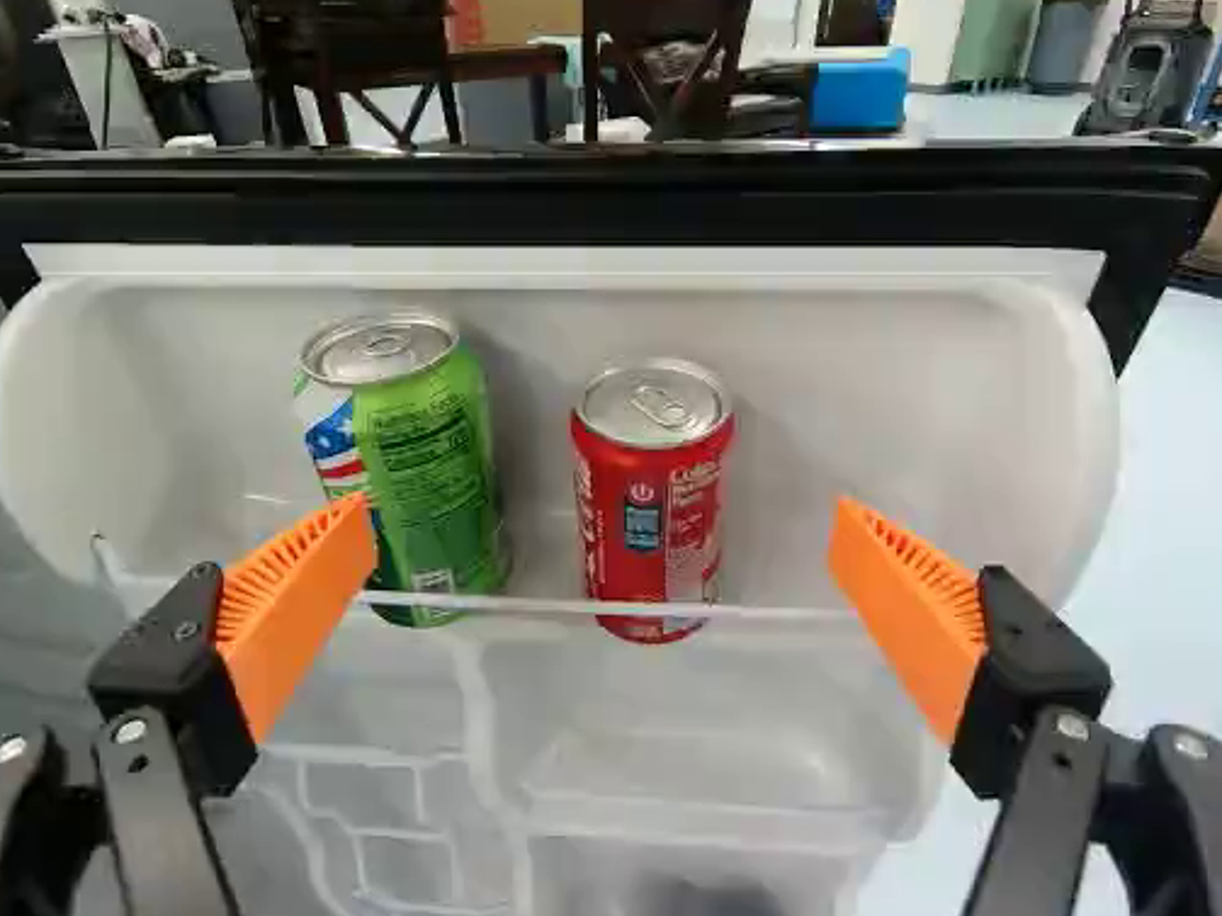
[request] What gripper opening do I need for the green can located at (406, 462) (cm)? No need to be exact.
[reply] 6 centimetres
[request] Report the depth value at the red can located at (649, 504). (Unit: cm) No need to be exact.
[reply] 19 centimetres
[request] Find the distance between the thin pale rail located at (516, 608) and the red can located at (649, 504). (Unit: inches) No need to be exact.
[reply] 3 inches
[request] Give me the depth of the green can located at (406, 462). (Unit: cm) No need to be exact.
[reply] 19 centimetres
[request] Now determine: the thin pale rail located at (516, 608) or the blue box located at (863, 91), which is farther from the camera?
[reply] the blue box
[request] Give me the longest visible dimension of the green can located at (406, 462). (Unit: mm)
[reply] 103 millimetres
